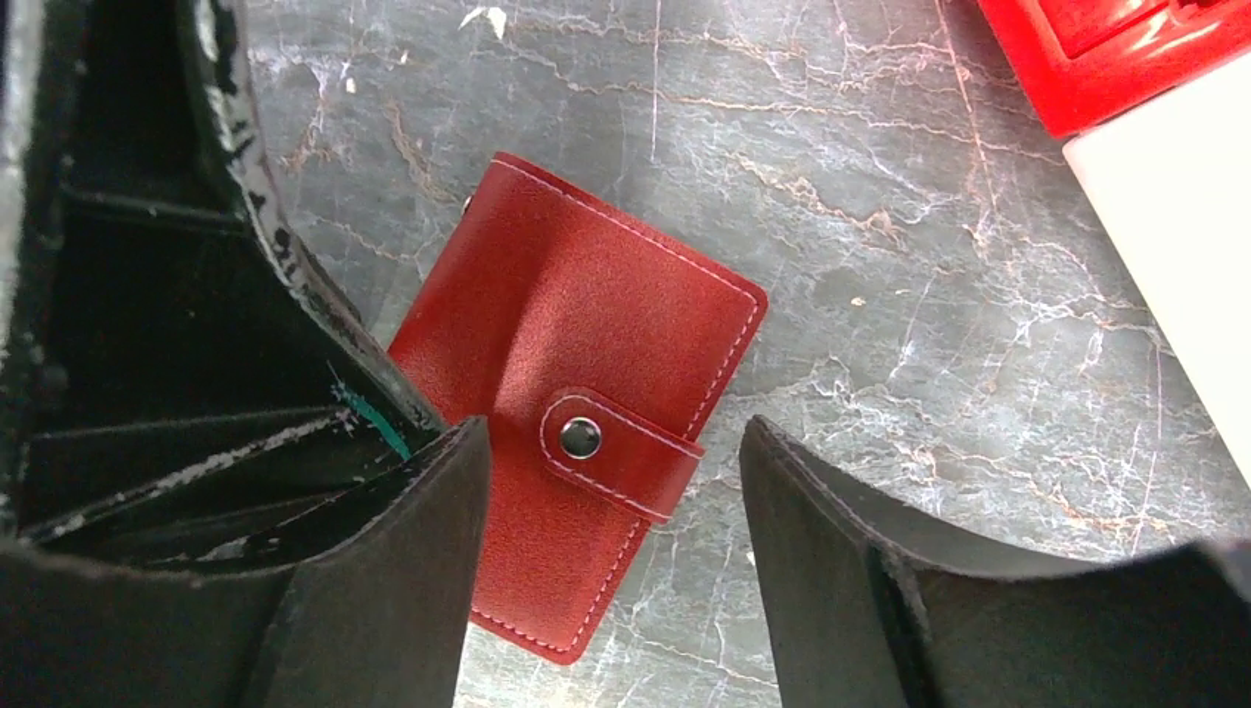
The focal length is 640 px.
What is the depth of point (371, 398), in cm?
11.2
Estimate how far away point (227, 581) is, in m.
0.049
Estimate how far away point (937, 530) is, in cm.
8.2
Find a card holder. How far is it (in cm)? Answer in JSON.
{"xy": [580, 328], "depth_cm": 15.1}
